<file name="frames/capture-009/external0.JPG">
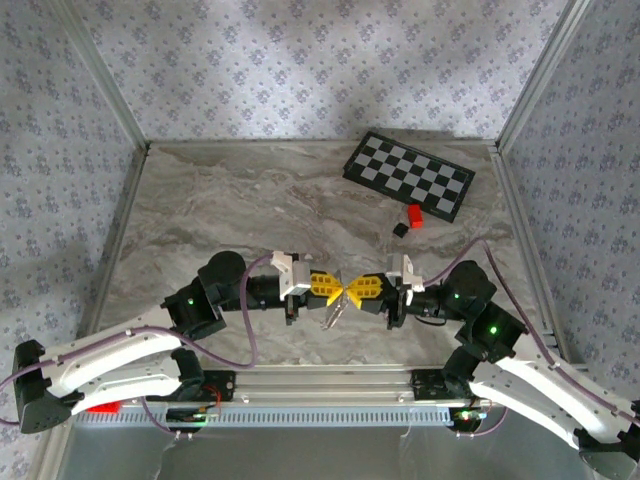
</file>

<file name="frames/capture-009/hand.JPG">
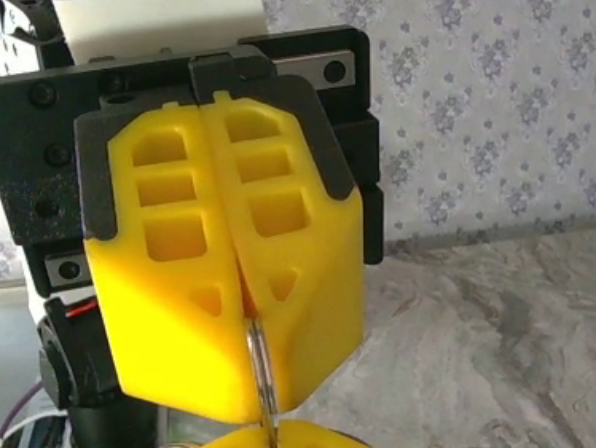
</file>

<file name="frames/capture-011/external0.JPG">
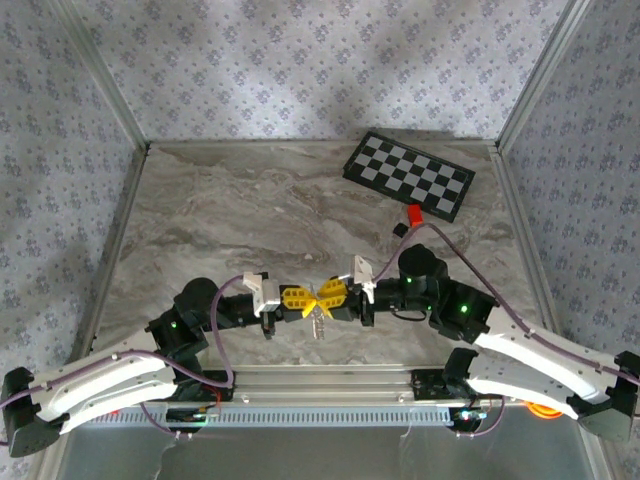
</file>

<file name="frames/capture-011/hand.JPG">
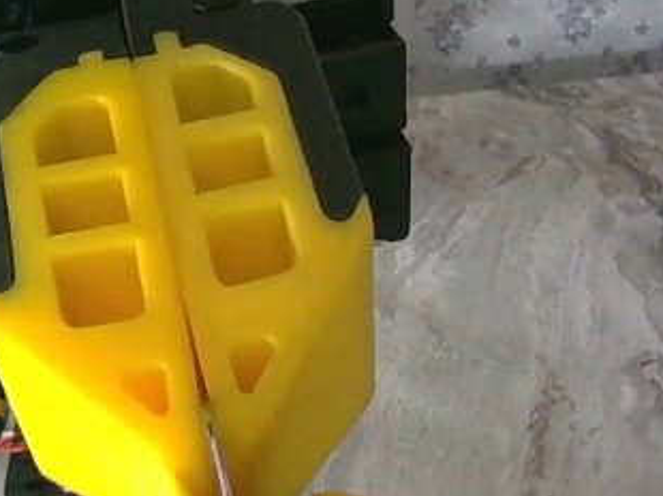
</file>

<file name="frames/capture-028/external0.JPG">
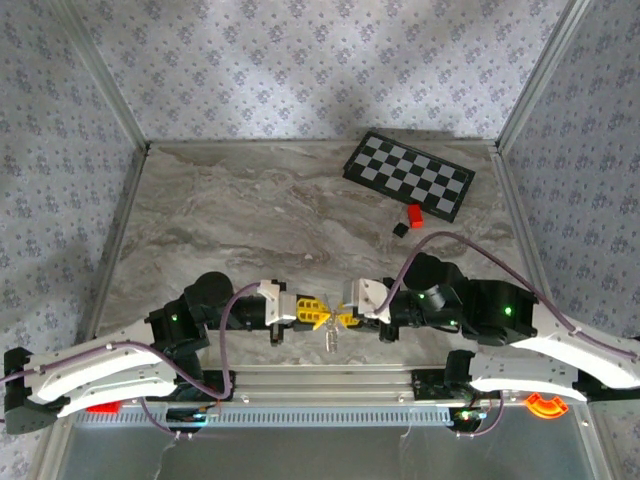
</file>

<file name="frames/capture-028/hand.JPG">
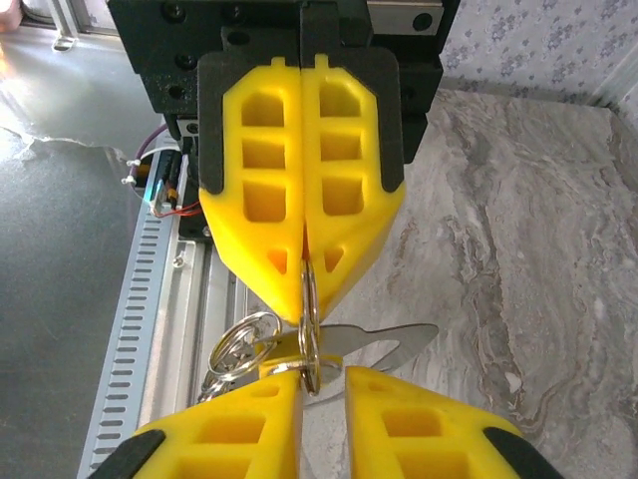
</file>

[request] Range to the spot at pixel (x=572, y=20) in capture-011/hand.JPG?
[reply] 29.6 in
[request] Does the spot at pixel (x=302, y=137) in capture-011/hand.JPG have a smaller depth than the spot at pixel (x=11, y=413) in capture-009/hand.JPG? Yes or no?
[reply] yes
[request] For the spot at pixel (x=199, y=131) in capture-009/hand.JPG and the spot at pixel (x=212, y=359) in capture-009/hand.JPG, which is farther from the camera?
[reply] the spot at pixel (x=199, y=131) in capture-009/hand.JPG
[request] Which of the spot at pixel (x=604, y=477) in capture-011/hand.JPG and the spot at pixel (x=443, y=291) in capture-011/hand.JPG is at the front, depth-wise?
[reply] the spot at pixel (x=604, y=477) in capture-011/hand.JPG
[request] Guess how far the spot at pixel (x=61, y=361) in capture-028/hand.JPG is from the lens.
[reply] 14.2 in
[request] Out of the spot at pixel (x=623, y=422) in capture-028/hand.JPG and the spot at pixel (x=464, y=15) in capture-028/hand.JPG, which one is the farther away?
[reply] the spot at pixel (x=464, y=15) in capture-028/hand.JPG
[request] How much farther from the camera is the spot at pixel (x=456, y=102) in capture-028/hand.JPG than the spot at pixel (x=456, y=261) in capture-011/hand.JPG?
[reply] 5.7 in
